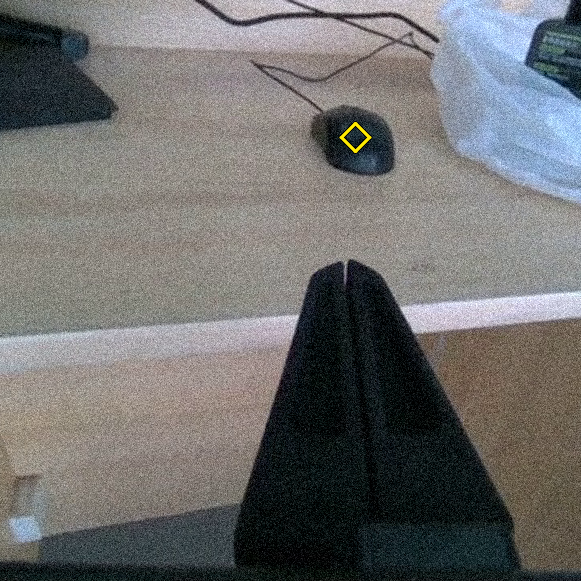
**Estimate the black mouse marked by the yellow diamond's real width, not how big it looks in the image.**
2.3 in

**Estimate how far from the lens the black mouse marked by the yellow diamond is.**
That's 14.8 in.

